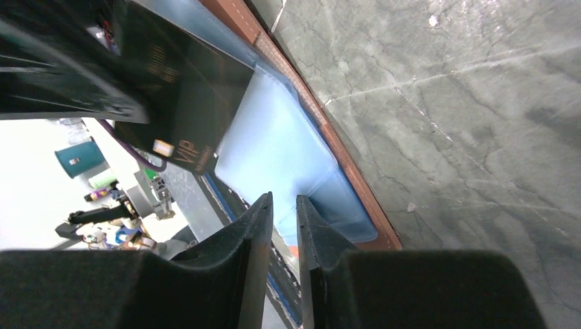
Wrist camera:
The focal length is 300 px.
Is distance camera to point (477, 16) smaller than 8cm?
yep

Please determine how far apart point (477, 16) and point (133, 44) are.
118mm

